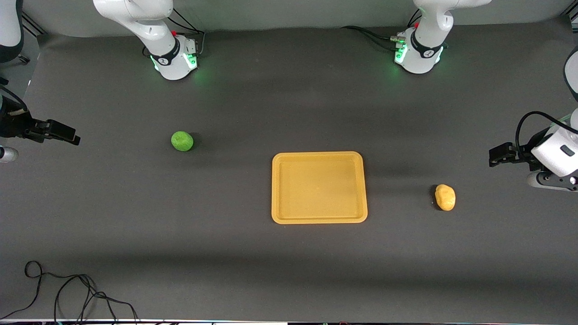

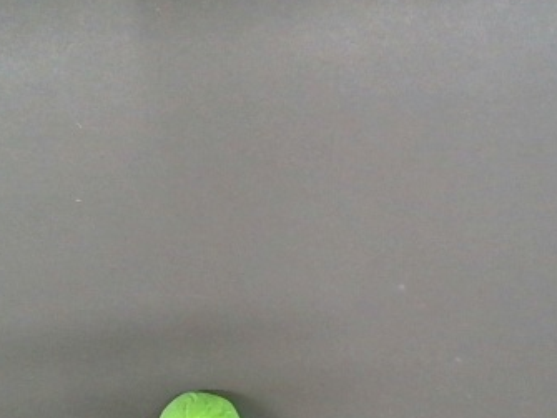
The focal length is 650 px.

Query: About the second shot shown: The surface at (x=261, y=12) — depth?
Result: 538 mm
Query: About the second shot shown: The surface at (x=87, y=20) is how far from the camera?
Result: 544 mm
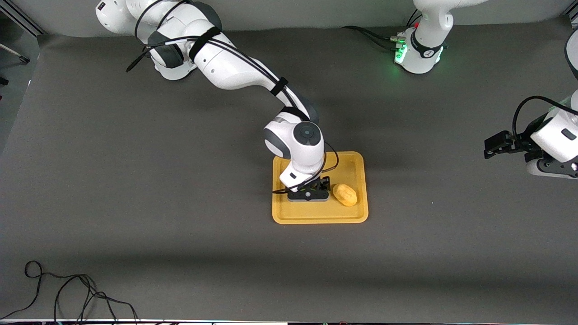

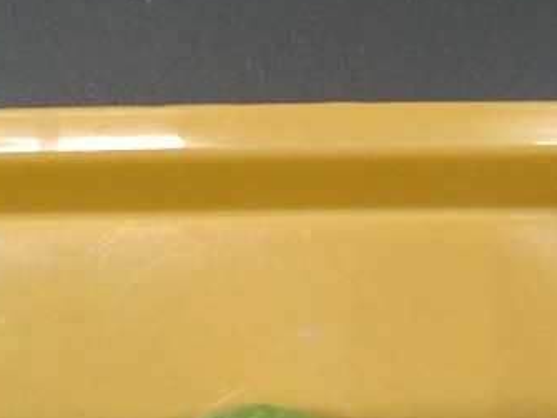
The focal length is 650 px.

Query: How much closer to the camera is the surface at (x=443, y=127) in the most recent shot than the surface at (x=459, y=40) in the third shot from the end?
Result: 368 mm
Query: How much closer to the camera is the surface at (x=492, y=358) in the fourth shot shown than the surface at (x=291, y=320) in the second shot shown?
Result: 389 mm
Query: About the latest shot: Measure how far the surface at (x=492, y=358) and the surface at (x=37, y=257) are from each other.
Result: 138 mm
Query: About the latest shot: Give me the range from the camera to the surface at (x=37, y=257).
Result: 193 mm
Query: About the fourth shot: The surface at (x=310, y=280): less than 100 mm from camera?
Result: no
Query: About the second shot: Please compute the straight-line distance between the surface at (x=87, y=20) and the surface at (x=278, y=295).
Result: 278 mm
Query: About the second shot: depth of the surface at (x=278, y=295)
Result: 568 mm
